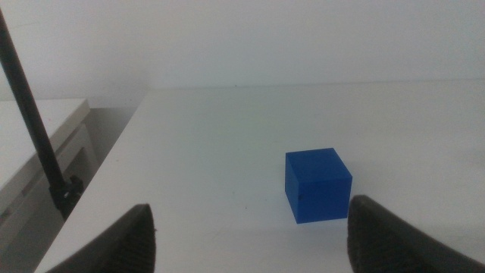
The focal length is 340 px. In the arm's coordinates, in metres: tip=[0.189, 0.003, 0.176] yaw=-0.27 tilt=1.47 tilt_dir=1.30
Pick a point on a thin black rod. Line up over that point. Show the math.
Thin black rod: at (10, 61)
Where the gripper would land: below the image
Gap right in the image ~ -0.270 m
Gap up in the image ~ 0.303 m
Image right, in the arm's axes = (cos(yaw), sin(yaw)) = (cos(-0.27), sin(-0.27)) = (0.964, -0.267)
Image up, in the arm's axes = (-sin(yaw), cos(yaw)) = (0.267, 0.964)
Move = gap right * image right + gap up * image up = -0.270 * (0.964, -0.267) + 0.303 * (0.267, 0.964) = (-0.179, 0.364) m
Target = tip + move = (0.189, 0.003) + (-0.179, 0.364) = (0.010, 0.367) m
Length of the move = sqrt((-0.179)**2 + 0.364**2) = 0.406 m
Lined up already (within 0.02 m)? 0.406 >= 0.02, so no
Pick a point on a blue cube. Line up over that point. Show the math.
Blue cube: at (317, 174)
Where the gripper would land: below the image
Gap right in the image ~ 0.060 m
Gap up in the image ~ 0.168 m
Image right, in the arm's axes = (cos(yaw), sin(yaw)) = (cos(-0.27), sin(-0.27)) = (0.964, -0.267)
Image up, in the arm's axes = (-sin(yaw), cos(yaw)) = (0.267, 0.964)
Move = gap right * image right + gap up * image up = 0.060 * (0.964, -0.267) + 0.168 * (0.267, 0.964) = (0.103, 0.146) m
Target = tip + move = (0.189, 0.003) + (0.103, 0.146) = (0.292, 0.149) m
Length of the move = sqrt(0.103**2 + 0.146**2) = 0.179 m
Lined up already (within 0.02 m)? 0.179 >= 0.02, so no
